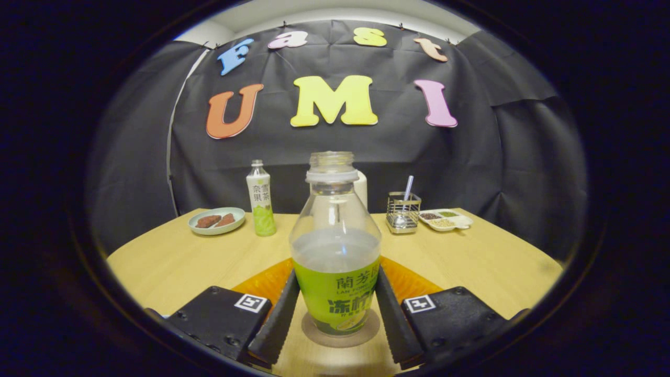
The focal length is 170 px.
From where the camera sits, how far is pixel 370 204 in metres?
0.646

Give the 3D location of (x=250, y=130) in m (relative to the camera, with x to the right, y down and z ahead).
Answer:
(-0.370, -0.293, 0.588)

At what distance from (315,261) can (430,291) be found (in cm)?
7.5

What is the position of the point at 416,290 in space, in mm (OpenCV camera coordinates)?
(47, 69, 78)

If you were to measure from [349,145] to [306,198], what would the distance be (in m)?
0.278

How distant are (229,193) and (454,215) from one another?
87.7cm

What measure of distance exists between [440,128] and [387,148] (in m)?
0.288

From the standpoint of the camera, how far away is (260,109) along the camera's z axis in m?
0.575

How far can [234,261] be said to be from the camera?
0.890ft

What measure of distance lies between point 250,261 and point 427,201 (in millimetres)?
671

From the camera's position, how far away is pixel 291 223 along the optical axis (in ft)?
1.682

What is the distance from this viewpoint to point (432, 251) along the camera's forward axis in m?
0.308

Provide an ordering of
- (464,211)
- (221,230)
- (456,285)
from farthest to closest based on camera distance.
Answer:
(464,211)
(221,230)
(456,285)

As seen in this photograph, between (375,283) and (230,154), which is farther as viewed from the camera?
(230,154)

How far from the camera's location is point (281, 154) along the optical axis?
1.997 ft

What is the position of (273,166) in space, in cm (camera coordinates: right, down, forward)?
(-25.7, -11.2, 61.4)

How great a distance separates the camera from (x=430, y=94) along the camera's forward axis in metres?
0.559

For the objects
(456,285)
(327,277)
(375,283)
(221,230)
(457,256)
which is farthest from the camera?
(221,230)

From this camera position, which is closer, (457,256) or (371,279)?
(371,279)

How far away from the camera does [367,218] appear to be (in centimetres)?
10.3

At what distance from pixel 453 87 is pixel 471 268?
2.990ft

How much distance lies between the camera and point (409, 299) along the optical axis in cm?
6.5
